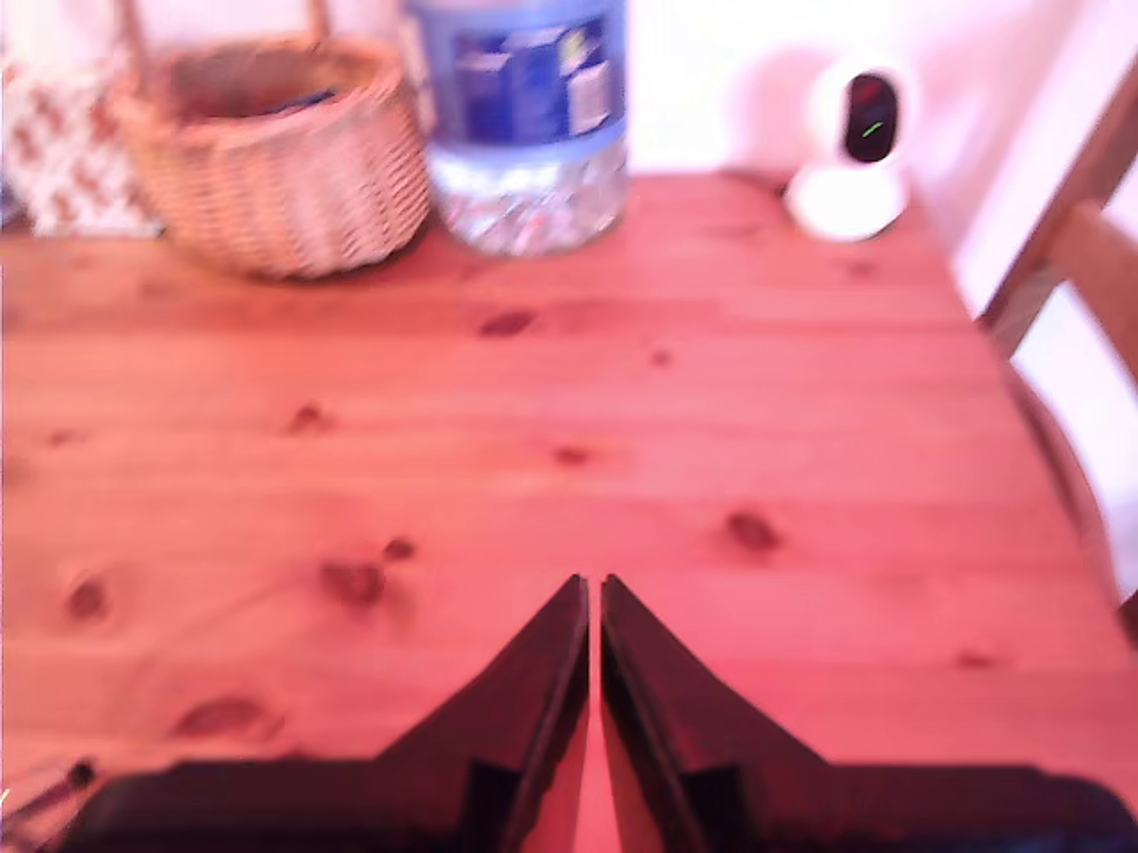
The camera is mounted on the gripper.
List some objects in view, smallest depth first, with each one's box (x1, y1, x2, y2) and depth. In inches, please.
wicker basket: [112, 0, 430, 277], 20.5 in
white security camera: [786, 53, 919, 242], 21.2 in
large plastic water bottle: [407, 0, 628, 256], 21.3 in
wooden chair: [980, 59, 1138, 647], 23.0 in
white floral box: [4, 60, 162, 236], 24.1 in

